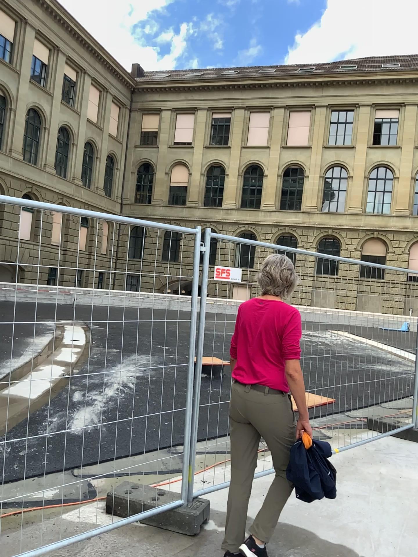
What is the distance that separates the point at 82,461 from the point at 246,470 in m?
1.72

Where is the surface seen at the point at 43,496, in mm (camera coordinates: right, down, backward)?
(-1178, 1553, -3281)

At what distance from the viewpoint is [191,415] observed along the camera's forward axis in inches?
121

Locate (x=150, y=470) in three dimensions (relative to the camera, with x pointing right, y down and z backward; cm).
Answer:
(-50, 162, -389)

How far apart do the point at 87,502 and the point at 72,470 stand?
57 cm

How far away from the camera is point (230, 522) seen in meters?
2.57

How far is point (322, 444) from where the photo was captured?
258 cm

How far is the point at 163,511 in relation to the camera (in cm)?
300

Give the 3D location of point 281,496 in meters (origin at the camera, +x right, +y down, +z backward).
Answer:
(0.41, 1.25, -2.65)

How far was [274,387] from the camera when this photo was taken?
8.31 ft

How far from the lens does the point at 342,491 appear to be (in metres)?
3.78

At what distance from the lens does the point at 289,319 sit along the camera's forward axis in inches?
100.0

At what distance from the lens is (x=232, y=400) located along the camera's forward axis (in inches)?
104

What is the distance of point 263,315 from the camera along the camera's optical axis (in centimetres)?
257
